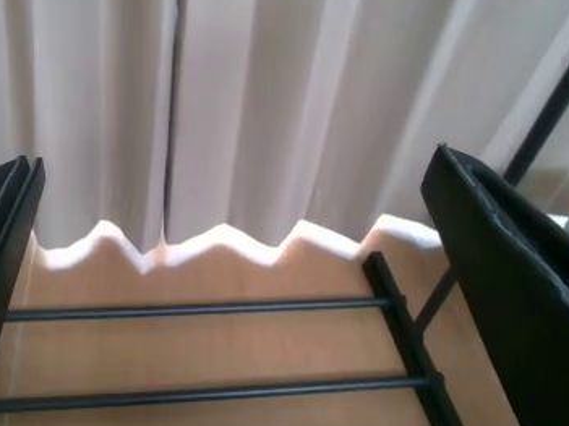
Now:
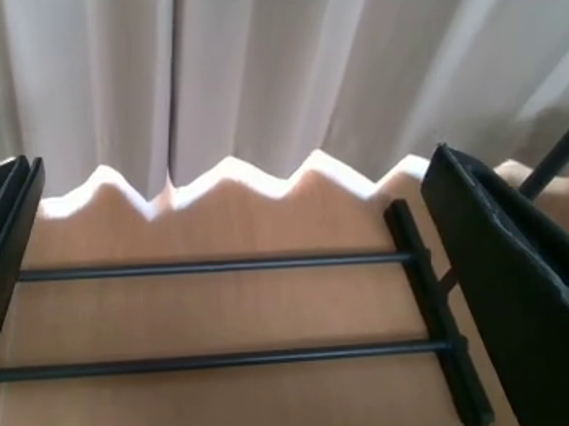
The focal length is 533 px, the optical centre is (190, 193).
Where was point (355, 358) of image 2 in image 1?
[340, 394]
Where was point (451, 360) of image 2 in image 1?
[429, 395]
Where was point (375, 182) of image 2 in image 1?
[355, 242]
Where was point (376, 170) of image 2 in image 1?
[356, 230]
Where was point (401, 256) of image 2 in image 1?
[379, 301]
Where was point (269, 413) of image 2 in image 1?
out of view
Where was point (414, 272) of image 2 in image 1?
[391, 316]
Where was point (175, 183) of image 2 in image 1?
[169, 241]
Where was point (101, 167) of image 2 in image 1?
[102, 222]
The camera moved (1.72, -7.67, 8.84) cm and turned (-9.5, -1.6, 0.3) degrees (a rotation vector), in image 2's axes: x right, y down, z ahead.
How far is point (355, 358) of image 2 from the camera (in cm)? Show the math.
Match in image 1: (340, 394)
Lens distortion: small
With the camera's turn undone = (340, 394) rotated by (9.5, 1.6, -0.3) degrees = (350, 299)
Disparity in y = 299 - 358 = -59 px
Pixels from centre = 299 - 193 = 106 px
Depth = (focal length * move down - pixels from centre * move ahead) / disparity = (533 * (-7.67) - 106 * 8.84) / (-59) = (-4088.11 - 937.04) / (-59) = -5025.15 / (-59) = 85.2 cm
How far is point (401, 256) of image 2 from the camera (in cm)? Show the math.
Match in image 1: (379, 301)
Lens distortion: small
With the camera's turn undone = (379, 301) rotated by (9.5, 1.6, -0.3) degrees = (392, 211)
Disparity in y = 211 - 256 = -45 px
Pixels from centre = 211 - 193 = 18 px
Depth = (focal length * move down - pixels from centre * move ahead) / disparity = (533 * (-7.67) - 18 * 8.84) / (-45) = (-4088.11 - 159.12) / (-45) = -4247.23 / (-45) = 94.4 cm
